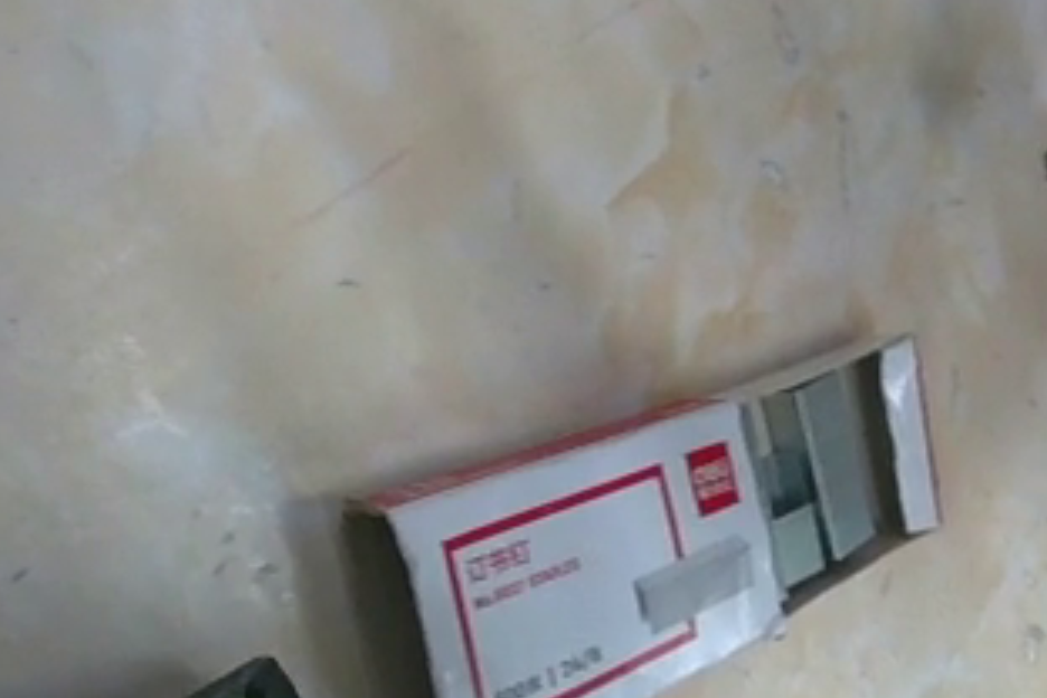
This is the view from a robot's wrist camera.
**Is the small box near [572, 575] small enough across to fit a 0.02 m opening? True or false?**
False.

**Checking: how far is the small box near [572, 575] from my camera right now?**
17.8 cm.

